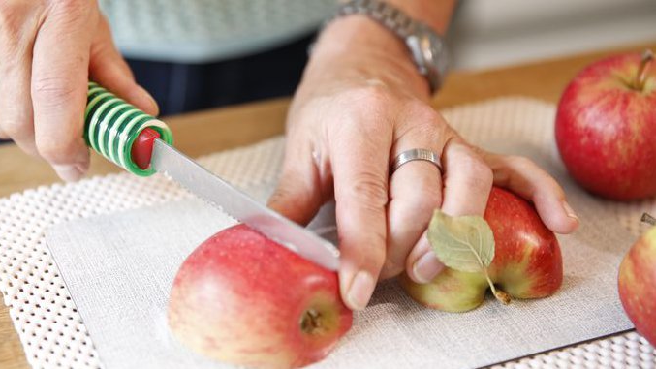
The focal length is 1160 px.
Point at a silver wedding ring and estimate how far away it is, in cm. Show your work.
Position in the image: (416, 156)
Edge pixels: (393, 161), (438, 156)
Span in the image = √((438 − 393)² + (161 − 156)²) = 45 px
True span ≈ 2.0 cm
Depth = focal length × true span / span in the image = 1160 × 2.0 / 45 = 51.6 cm
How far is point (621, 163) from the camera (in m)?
0.569
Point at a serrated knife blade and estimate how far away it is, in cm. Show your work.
Position in the image: (243, 205)
Edge pixels: (154, 153), (338, 265)
Span in the image = √((338 − 154)² + (265 − 153)²) = 215 px
True span ≈ 8.8 cm
Depth = focal length × true span / span in the image = 1160 × 8.8 / 215 = 47.5 cm
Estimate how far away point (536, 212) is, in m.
0.516
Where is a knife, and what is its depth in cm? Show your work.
Position in the image: (185, 171)
Edge pixels: (86, 107), (338, 264)
Span in the image = √((338 − 86)² + (264 − 107)²) = 297 px
True span ≈ 12.7 cm
Depth = focal length × true span / span in the image = 1160 × 12.7 / 297 = 49.6 cm
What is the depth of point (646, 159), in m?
0.565
